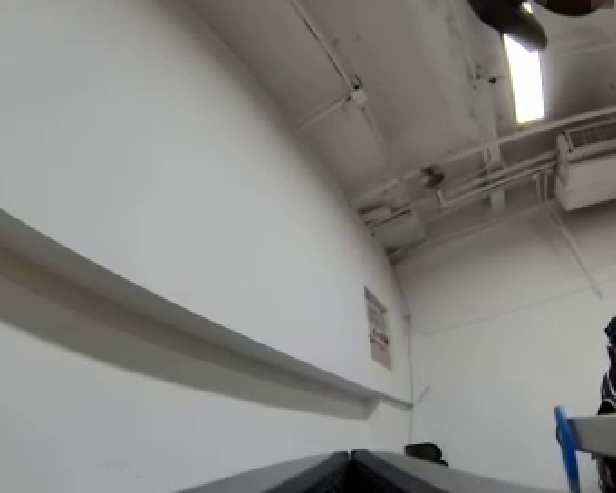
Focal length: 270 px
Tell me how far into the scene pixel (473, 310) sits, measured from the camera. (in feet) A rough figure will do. 7 ft.
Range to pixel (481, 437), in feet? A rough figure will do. 5 ft.
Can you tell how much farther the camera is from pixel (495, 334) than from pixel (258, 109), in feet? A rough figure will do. 1 ft.
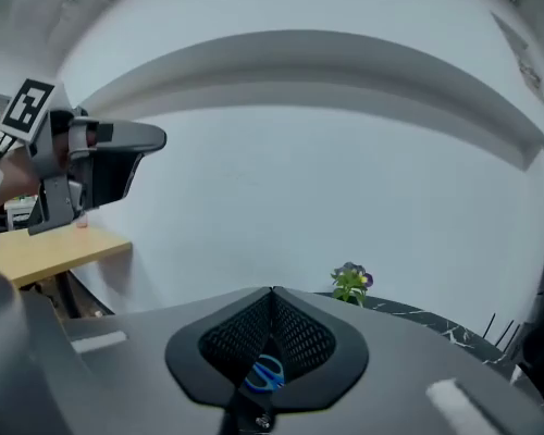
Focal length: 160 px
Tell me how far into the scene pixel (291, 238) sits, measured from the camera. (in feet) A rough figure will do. 2 ft.
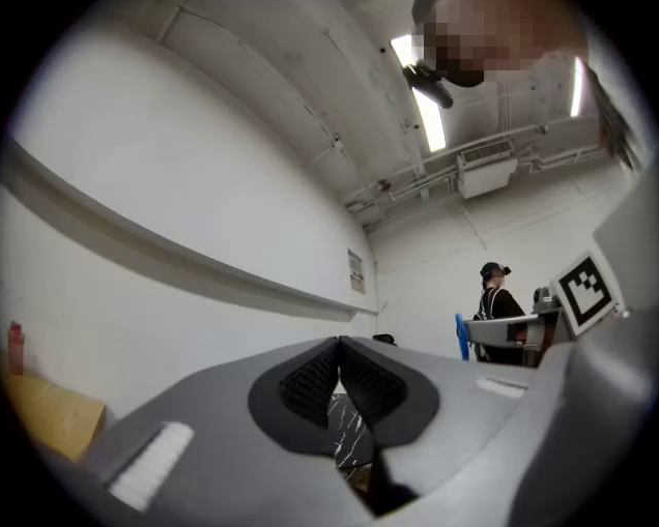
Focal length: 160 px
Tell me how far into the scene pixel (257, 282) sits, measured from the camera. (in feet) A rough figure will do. 3 ft.
